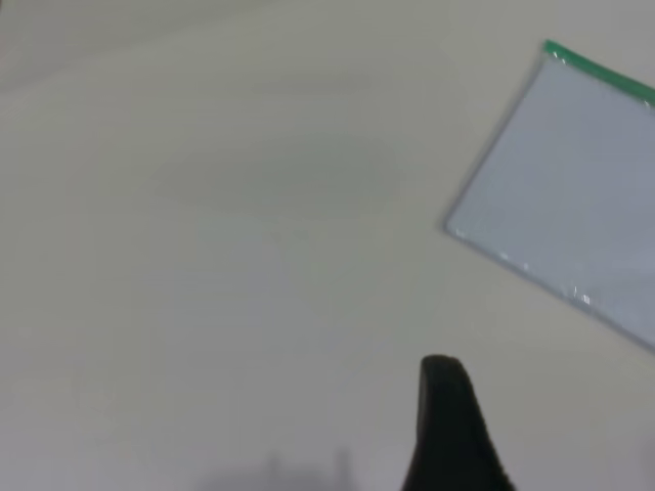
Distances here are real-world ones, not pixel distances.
point (243, 436) distance from point (605, 437) = 11.3 inches.
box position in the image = Not found.
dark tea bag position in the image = Not in frame.
point (380, 307) depth value = 21.1 inches.
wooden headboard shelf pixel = Not in the image.
